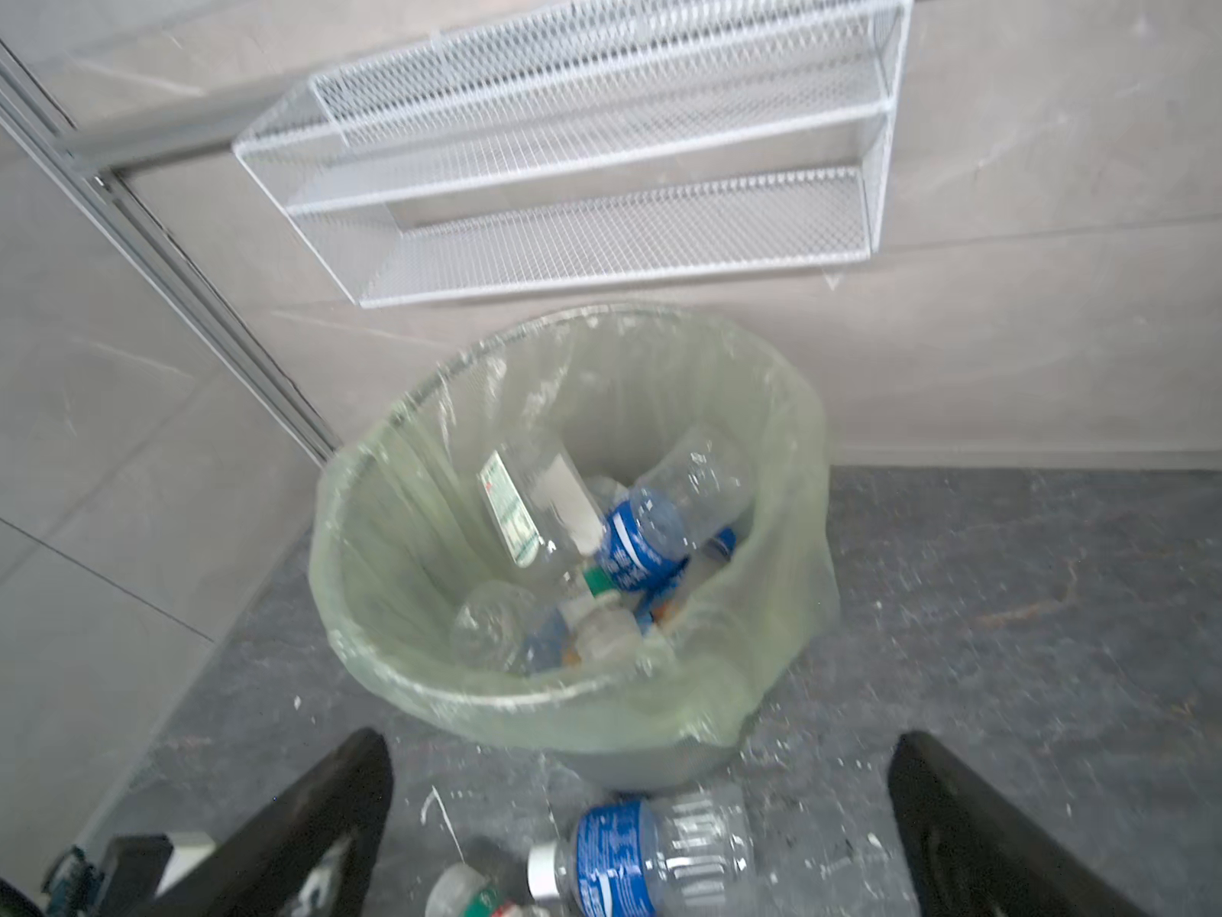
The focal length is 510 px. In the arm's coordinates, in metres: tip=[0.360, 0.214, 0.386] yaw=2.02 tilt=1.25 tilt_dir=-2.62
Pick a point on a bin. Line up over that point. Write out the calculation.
Bin: pixel (577, 715)
Going straight down, the gripper lands: below the image
Gap right in the image ≈ -0.044 m
Gap up in the image ≈ 0.042 m
Image right, in the arm's axes = (cos(yaw), sin(yaw)) = (cos(2.02), sin(2.02)) = (-0.434, 0.901)
Image up, in the arm's axes = (-sin(yaw), cos(yaw)) = (-0.901, -0.434)
Move = gap right · image right + gap up · image up = -0.044 · (-0.434, 0.901) + 0.042 · (-0.901, -0.434) = (-0.019, -0.058) m
Goal = tip + move = (0.360, 0.214) + (-0.019, -0.058) = (0.341, 0.156) m
Distance to move = √((-0.019)² + (-0.058)²) = 0.061 m
Lined up before moving (within 0.02 m)? 0.061 ≥ 0.02, so no
